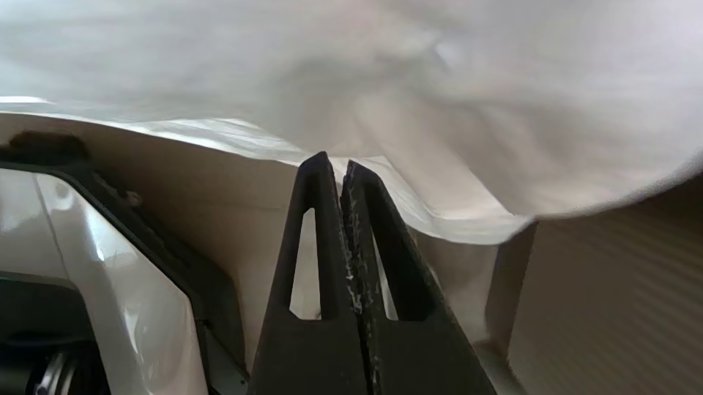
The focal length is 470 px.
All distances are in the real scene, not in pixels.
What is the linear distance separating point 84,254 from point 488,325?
515 mm

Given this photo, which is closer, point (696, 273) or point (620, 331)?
point (696, 273)

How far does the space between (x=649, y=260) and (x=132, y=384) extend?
455 mm

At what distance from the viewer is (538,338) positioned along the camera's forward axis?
0.540 metres

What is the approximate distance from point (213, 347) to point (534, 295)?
355mm

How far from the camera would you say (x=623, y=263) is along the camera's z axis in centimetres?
43.1

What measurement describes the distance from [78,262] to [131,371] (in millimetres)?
111

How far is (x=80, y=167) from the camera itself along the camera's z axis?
0.394 m

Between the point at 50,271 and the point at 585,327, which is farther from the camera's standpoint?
the point at 585,327

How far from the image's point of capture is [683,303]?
1.215 ft

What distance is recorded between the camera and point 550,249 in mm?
529

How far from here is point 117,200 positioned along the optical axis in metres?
0.411

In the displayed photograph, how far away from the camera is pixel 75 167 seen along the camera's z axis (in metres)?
0.392

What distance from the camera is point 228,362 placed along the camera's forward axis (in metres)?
0.456

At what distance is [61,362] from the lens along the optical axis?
1.501 feet

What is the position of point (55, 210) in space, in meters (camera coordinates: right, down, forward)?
(-0.251, 0.011, 0.379)

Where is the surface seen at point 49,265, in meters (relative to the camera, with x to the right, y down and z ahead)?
(-0.261, 0.059, 0.385)

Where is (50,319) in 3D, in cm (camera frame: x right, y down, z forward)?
(-26.8, 10.9, 39.8)

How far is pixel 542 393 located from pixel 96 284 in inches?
18.45

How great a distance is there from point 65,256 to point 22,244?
3.8 centimetres

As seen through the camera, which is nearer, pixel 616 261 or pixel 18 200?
pixel 18 200
